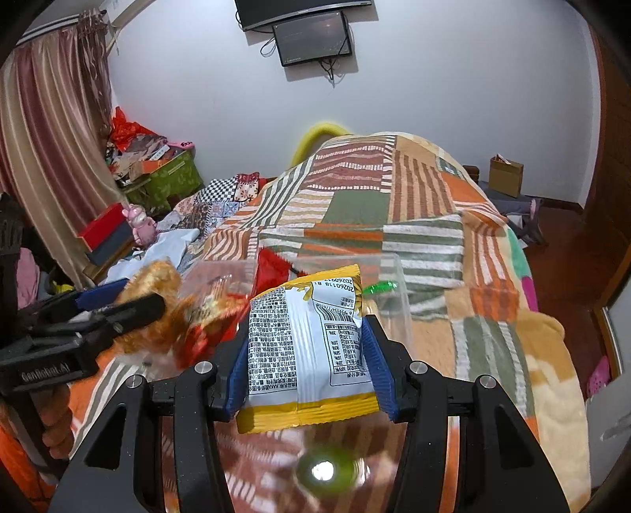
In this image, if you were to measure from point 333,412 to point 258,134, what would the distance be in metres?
1.648

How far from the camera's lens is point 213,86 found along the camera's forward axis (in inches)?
47.59

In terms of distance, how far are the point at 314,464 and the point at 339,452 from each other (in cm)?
2.1

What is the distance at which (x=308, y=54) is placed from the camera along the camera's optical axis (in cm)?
95.4

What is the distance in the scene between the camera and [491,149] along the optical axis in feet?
3.600

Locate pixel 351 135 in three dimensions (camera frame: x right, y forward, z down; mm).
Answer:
(127, 646, -373)

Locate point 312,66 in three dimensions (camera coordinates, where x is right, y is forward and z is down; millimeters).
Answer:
(23, 1061, -1110)

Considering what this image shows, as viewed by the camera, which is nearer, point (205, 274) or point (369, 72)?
point (205, 274)

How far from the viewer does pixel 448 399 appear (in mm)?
61

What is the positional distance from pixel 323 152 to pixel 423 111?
100.2cm

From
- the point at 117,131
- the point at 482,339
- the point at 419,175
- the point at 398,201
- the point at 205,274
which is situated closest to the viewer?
the point at 482,339

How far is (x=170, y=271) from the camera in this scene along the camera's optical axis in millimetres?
172

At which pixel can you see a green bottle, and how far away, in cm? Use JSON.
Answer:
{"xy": [327, 470], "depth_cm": 12.2}

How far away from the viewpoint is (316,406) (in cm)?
9.1

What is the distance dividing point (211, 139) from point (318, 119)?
0.778 meters

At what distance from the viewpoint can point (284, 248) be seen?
36.5 centimetres

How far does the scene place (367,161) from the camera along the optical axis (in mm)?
499

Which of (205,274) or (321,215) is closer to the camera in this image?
(205,274)
